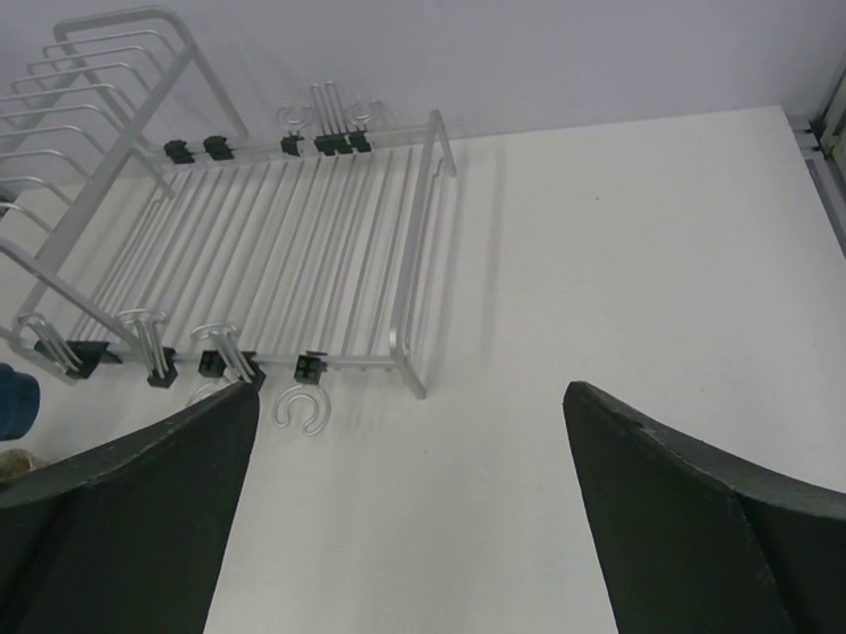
How much reach is still needed along the approach axis to get level with the dark blue cup near (19, 388)?
Answer:
127 millimeters.
how much left or right till im lined up with the dark blue cup near (19, 388)
Answer:
Left 296 millimeters.
